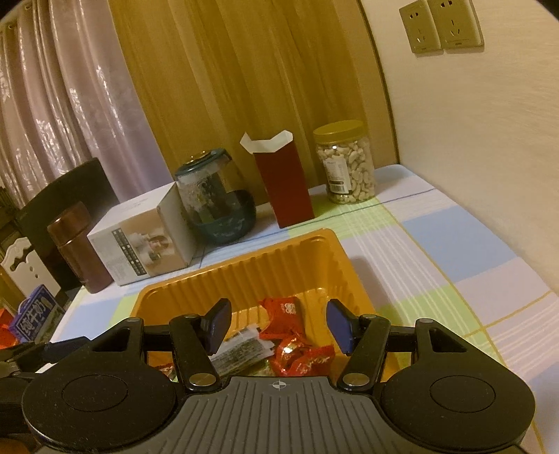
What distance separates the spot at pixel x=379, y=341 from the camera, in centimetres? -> 7.5 cm
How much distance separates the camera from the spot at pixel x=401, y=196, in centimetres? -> 43.5 cm
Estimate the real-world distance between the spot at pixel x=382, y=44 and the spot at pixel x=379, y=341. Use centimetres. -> 55.8 cm
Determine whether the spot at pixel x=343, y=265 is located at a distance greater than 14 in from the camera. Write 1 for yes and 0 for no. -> 0
